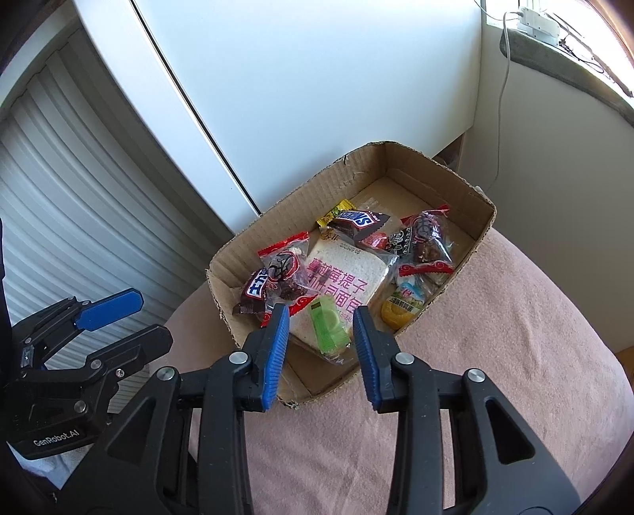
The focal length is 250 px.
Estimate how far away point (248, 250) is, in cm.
26.0
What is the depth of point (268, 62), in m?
0.18
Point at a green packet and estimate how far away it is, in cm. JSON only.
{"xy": [327, 327], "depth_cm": 18.5}
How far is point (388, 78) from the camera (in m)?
0.28
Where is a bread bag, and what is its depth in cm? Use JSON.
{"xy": [343, 278], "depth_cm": 21.0}
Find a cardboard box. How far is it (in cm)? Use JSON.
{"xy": [401, 164], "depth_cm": 28.0}
